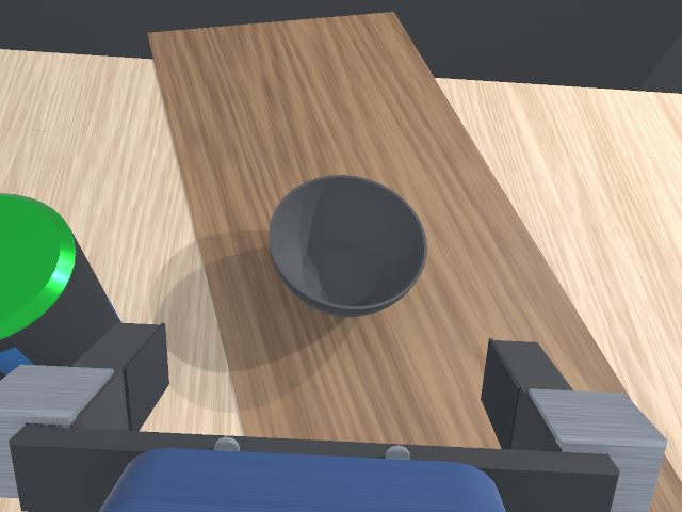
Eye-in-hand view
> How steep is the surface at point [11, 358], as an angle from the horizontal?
approximately 90 degrees
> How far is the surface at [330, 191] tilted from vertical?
approximately 15 degrees
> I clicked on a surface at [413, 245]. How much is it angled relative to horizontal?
approximately 74 degrees
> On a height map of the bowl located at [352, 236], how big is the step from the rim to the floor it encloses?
approximately 4.1 centimeters
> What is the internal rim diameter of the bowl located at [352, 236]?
approximately 9.1 centimeters
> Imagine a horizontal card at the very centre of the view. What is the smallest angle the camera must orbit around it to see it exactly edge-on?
approximately 58 degrees
